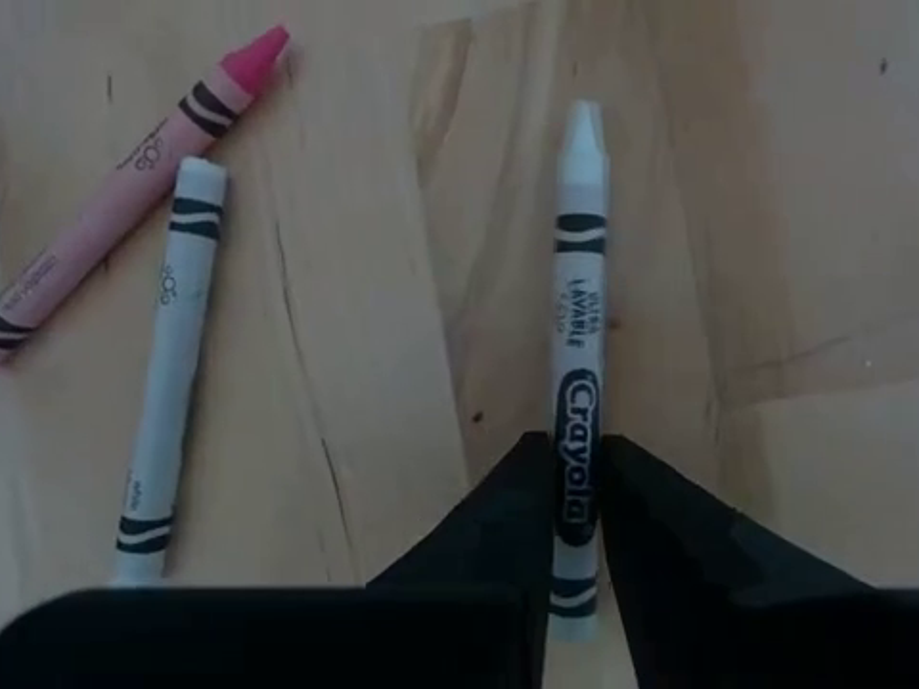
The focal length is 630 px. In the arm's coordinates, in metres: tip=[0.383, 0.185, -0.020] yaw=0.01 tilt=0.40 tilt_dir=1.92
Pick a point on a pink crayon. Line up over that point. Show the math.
Pink crayon: at (115, 192)
Where the gripper would land: (583, 454)
Error right in the picture ≈ -0.090 m
Error up in the picture ≈ 0.049 m
Picture right, in the arm's axes = (cos(yaw), sin(yaw)) = (cos(0.01), sin(0.01)) = (1.000, 0.010)
Picture up, in the arm's axes = (-sin(yaw), cos(yaw)) = (-0.010, 1.000)
Move = error right × picture right + error up × picture up = -0.090 × (1.000, 0.010) + 0.049 × (-0.010, 1.000) = (-0.090, 0.048) m
Target = tip + move = (0.383, 0.185) + (-0.090, 0.048) = (0.293, 0.233) m
Length of the move = √((-0.090)² + 0.048²) = 0.102 m
Lined up already (within 0.02 m)? 0.102 ≥ 0.02, so no
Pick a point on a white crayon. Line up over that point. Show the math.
White crayon: at (575, 288)
Where the gripper would land: (583, 454)
Error right in the picture ≈ -0.001 m
Error up in the picture ≈ 0.029 m
Picture right, in the arm's axes = (cos(yaw), sin(yaw)) = (cos(0.01), sin(0.01)) = (1.000, 0.010)
Picture up, in the arm's axes = (-sin(yaw), cos(yaw)) = (-0.010, 1.000)
Move = error right × picture right + error up × picture up = -0.001 × (1.000, 0.010) + 0.029 × (-0.010, 1.000) = (-0.001, 0.029) m
Target = tip + move = (0.383, 0.185) + (-0.001, 0.029) = (0.382, 0.214) m
Length of the move = √((-0.001)² + 0.029²) = 0.029 m
Lined up already (within 0.02 m)? 0.029 ≥ 0.02, so no
